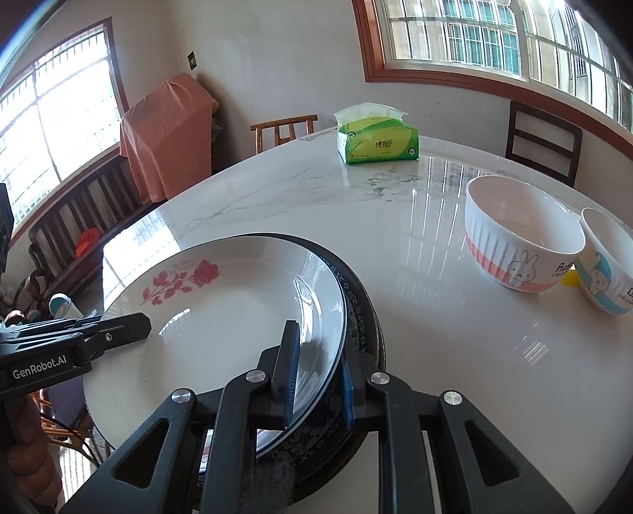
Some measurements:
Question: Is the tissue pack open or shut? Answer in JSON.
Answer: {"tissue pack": "open"}

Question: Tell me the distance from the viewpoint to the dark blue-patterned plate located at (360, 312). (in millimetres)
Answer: 129

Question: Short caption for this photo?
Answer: Gripper holding a floral plate at a table

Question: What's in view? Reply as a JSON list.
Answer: ["white plate with pink flowers", "dark plate", "two bowls", "green tissue pack", "table", "chairs", "wooden bench", "windows", "pink cloth cover", "gripper", "hand"]

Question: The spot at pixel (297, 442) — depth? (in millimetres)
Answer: 80

